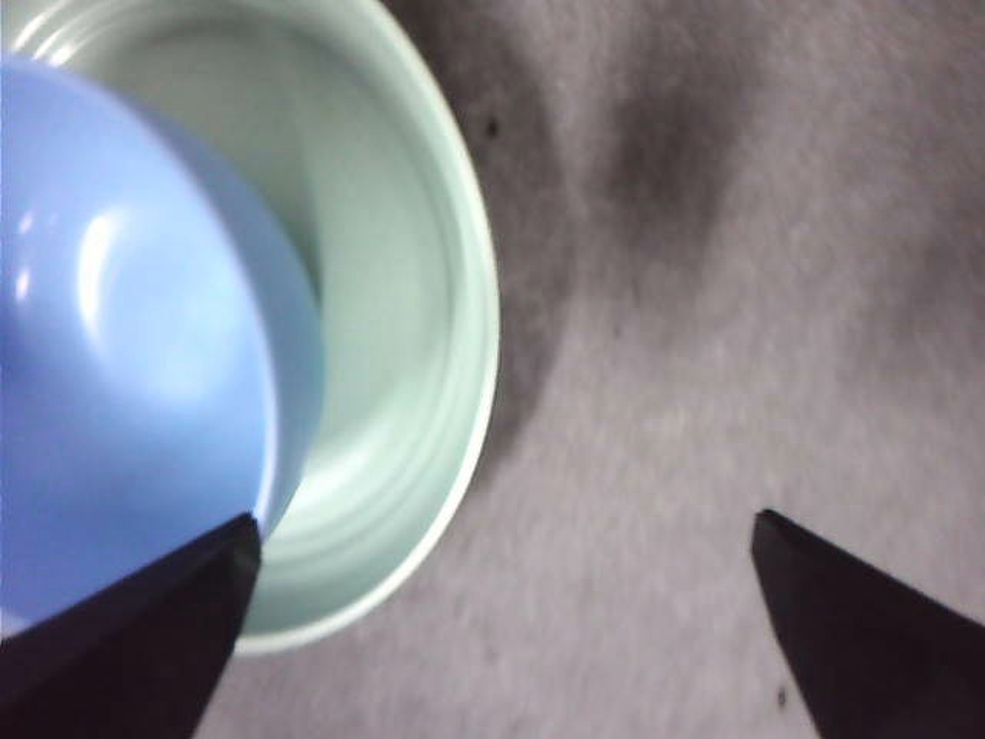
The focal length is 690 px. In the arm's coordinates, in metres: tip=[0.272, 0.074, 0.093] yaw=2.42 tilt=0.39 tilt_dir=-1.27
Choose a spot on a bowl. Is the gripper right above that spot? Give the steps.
Bowl: pixel (125, 354)
Going straight down, the gripper lands at: (590, 439)
Offset right in the image: about -0.144 m
Offset up in the image: about 0.016 m
Image right, in the arm's axes = (cos(yaw), sin(yaw)) = (cos(2.42), sin(2.42)) = (-0.751, 0.661)
Image up, in the arm's axes = (-sin(yaw), cos(yaw)) = (-0.661, -0.751)
Move = offset right * image right + offset up * image up = -0.144 * (-0.751, 0.661) + 0.016 * (-0.661, -0.751) = (0.098, -0.107) m
Target = tip + move = (0.272, 0.074) + (0.098, -0.107) = (0.370, -0.033) m
Length of the move = sqrt(0.098^2 + (-0.107)^2) = 0.145 m
Lined up (within 0.02 m)? 0.145 >= 0.02, so no
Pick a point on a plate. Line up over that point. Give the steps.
Plate: pixel (416, 310)
Going straight down, the gripper lands at: (590, 439)
Offset right in the image: about -0.049 m
Offset up in the image: about 0.033 m
Image right, in the arm's axes = (cos(yaw), sin(yaw)) = (cos(2.42), sin(2.42)) = (-0.751, 0.661)
Image up, in the arm's axes = (-sin(yaw), cos(yaw)) = (-0.661, -0.751)
Move = offset right * image right + offset up * image up = -0.049 * (-0.751, 0.661) + 0.033 * (-0.661, -0.751) = (0.015, -0.057) m
Target = tip + move = (0.272, 0.074) + (0.015, -0.057) = (0.287, 0.017) m
Length of the move = sqrt(0.015^2 + (-0.057)^2) = 0.059 m
Lined up before the move (within 0.02 m)? 0.059 >= 0.02, so no
